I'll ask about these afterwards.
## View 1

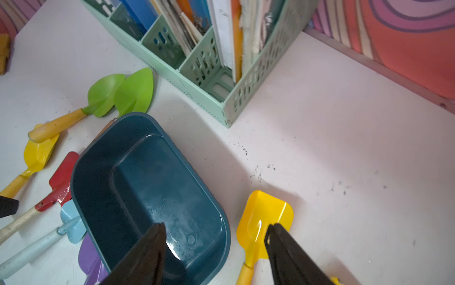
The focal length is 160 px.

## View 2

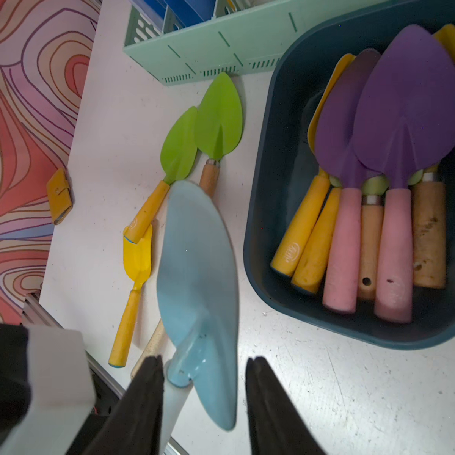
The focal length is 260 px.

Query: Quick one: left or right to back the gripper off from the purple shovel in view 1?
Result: right
